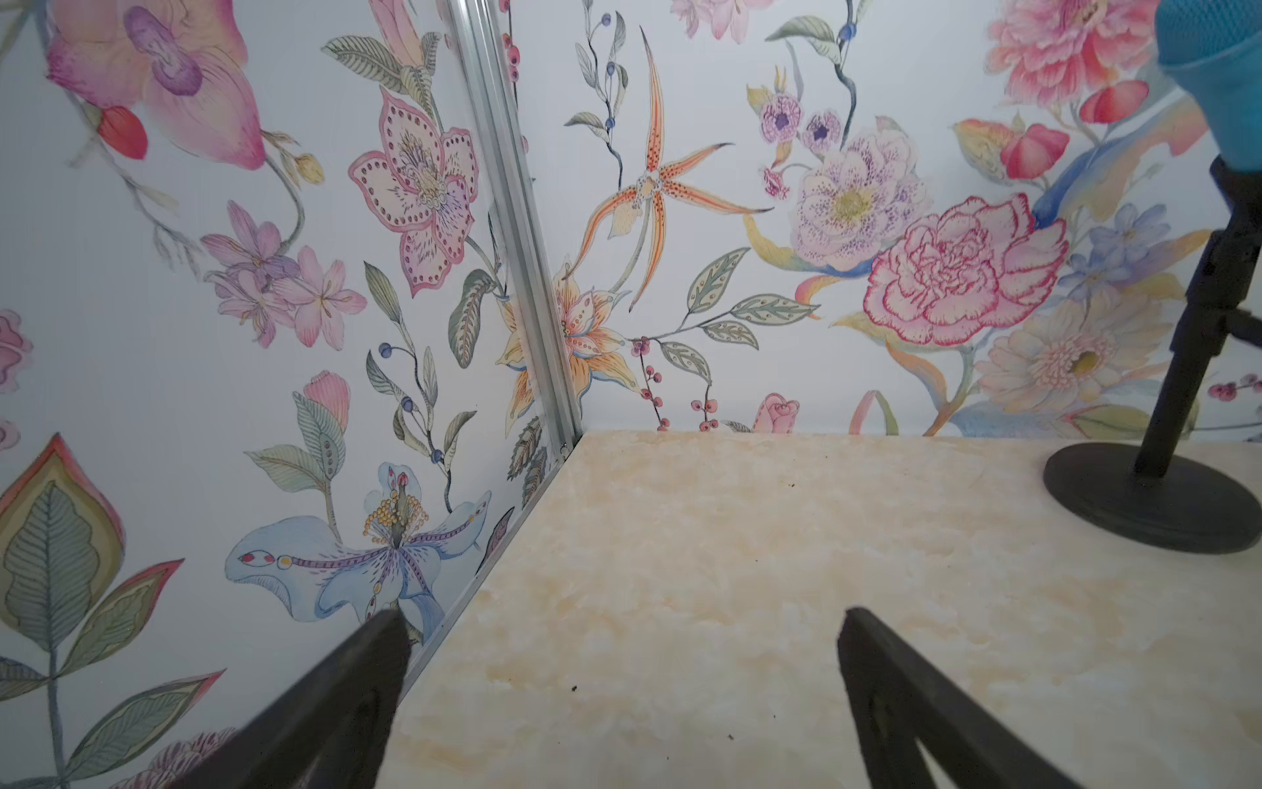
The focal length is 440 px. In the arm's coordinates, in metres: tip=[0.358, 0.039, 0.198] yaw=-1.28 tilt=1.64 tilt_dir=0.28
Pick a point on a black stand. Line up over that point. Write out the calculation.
Black stand: pixel (1145, 494)
Going straight down, the gripper lands: below the picture
Offset right in the picture ≈ 0.366 m
Offset up in the picture ≈ 0.201 m
Picture right, in the arm's axes = (cos(yaw), sin(yaw)) = (cos(-1.28), sin(-1.28)) = (0.287, -0.958)
Picture up, in the arm's axes = (-sin(yaw), cos(yaw)) = (0.958, 0.287)
Move = offset right × picture right + offset up × picture up = 0.366 × (0.287, -0.958) + 0.201 × (0.958, 0.287) = (0.298, -0.293) m
Target = tip + move = (0.358, 0.039) + (0.298, -0.293) = (0.656, -0.254) m
Length of the move = √(0.298² + (-0.293)²) = 0.418 m
Lined up before moving (within 0.02 m)? 0.418 ≥ 0.02, so no
